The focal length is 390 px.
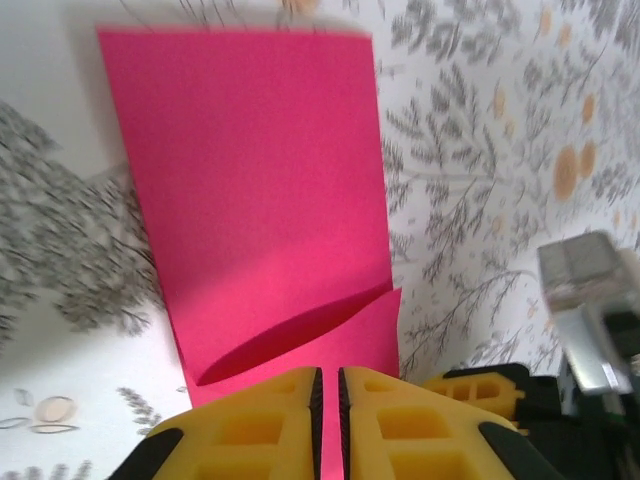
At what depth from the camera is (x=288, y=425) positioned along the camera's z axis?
0.064 metres

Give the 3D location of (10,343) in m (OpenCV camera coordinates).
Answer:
(-0.076, 0.025, 0.094)

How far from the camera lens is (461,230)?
207mm

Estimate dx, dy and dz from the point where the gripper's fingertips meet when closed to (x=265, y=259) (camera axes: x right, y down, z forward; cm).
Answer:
(-2.1, -2.8, 3.9)

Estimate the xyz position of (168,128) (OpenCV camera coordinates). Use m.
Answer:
(-0.043, -0.031, 0.108)

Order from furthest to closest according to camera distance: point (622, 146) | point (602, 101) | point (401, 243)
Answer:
point (622, 146) > point (602, 101) > point (401, 243)

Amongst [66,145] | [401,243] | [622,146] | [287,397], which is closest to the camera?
[287,397]

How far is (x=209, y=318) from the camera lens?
0.123 metres

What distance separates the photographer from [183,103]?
10.9 cm

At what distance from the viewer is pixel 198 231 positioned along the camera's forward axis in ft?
0.385

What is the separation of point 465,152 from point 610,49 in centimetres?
20.5

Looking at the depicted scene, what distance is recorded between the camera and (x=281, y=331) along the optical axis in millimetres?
139

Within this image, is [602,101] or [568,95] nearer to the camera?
[568,95]

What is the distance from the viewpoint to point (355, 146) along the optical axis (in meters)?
0.152

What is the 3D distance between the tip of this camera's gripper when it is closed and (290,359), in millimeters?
51

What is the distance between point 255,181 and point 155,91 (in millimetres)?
38

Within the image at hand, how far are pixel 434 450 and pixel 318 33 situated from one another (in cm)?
13.0

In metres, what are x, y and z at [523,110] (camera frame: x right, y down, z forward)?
(0.118, -0.077, 0.229)

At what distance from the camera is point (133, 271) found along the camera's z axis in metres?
0.109

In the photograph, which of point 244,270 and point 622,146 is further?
point 622,146

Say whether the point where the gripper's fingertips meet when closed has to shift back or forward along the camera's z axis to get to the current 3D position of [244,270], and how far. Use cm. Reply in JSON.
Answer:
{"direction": "forward", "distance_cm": 3.4}

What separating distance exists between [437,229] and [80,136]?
0.153 meters

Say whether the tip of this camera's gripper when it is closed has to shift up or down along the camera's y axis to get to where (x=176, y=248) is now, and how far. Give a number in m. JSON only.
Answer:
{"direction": "up", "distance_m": 0.032}

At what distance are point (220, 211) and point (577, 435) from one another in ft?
0.473

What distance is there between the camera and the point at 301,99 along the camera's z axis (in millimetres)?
134

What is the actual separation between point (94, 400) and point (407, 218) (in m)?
0.136

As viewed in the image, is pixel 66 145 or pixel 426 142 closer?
pixel 66 145
